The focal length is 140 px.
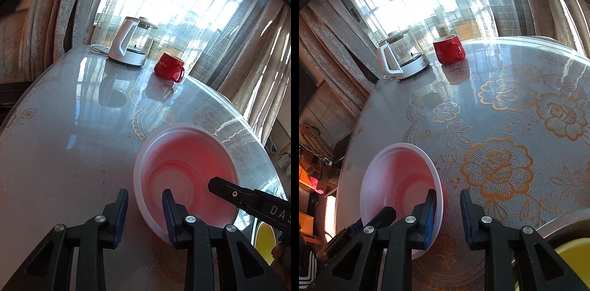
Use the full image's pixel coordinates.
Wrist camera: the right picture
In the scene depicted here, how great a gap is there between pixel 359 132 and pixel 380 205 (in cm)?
28.2

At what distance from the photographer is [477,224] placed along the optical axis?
0.072 meters

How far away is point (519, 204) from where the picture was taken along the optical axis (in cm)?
12.5

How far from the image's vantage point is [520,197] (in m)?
0.128

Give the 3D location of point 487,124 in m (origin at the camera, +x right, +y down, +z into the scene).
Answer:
(0.065, -0.032, 0.201)

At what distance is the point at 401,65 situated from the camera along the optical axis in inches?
14.80

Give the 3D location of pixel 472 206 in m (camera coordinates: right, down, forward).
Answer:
(0.020, 0.043, 0.090)

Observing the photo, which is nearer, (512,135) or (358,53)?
(512,135)

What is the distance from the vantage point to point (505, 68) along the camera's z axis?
0.280 meters

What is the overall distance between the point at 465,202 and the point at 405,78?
0.461 meters

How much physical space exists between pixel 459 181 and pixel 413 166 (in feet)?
0.197

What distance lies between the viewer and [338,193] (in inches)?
9.32

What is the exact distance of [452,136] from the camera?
21.0cm

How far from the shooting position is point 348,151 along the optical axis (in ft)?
1.022

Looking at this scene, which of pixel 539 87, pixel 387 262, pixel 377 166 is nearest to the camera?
pixel 387 262
